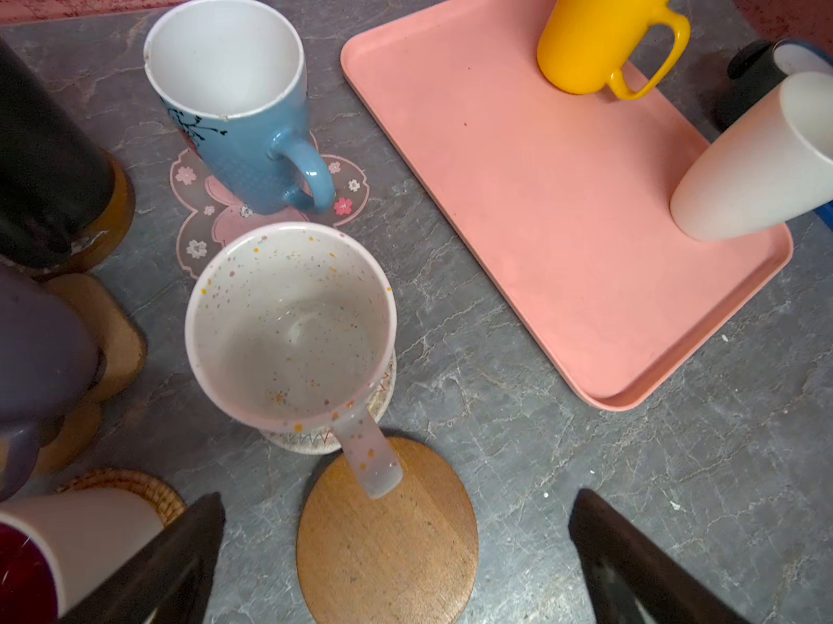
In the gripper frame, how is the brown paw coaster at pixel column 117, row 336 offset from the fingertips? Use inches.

7.2 inches left, 1.3 inches down, 5.6 inches forward

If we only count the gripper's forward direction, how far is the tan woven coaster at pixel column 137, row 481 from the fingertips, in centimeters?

Roughly 8.7 centimeters

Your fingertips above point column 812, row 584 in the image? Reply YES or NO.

YES

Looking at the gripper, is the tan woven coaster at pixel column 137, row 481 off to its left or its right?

Left

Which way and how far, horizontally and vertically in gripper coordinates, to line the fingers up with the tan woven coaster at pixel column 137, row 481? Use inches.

6.1 inches left, 3.7 inches down

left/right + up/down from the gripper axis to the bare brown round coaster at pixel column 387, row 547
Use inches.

0.2 inches left, 4.9 inches down

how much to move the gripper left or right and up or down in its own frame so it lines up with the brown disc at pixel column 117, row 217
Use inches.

7.9 inches left, 1.1 inches up

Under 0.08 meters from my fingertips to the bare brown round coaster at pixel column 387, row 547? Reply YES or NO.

NO

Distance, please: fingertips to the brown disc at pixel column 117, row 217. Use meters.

Roughly 0.284 meters

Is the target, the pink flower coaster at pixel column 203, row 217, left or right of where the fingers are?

Left

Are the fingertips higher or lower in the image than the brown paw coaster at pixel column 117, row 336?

Lower

